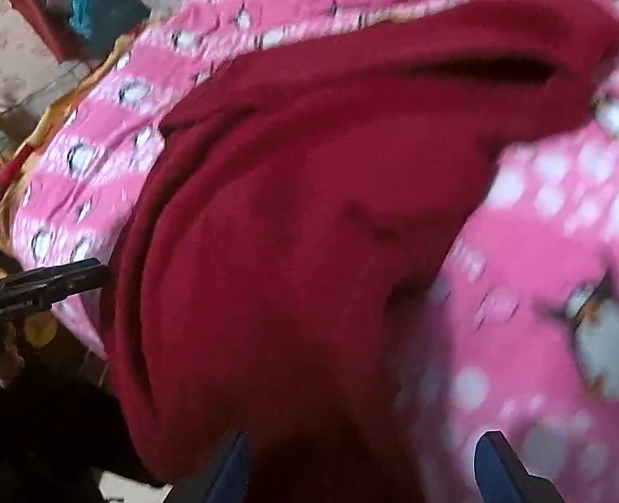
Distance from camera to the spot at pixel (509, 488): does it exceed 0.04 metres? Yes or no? yes
